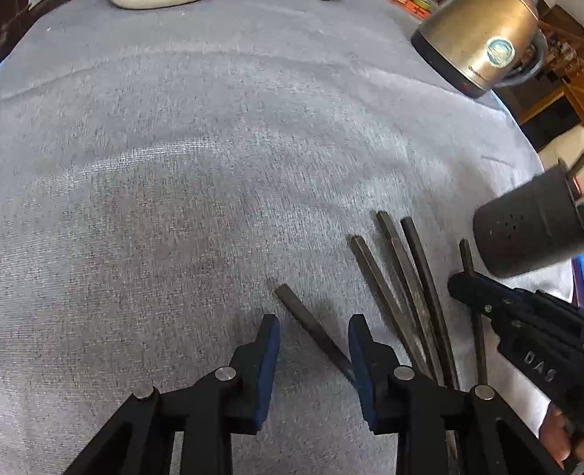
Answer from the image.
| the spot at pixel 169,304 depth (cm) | 11.6 |
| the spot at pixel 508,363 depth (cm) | 16.9 |
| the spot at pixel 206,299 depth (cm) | 12.2 |
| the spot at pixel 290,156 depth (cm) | 16.5 |
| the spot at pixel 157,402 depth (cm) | 6.1 |
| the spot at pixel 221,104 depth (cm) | 16.4 |
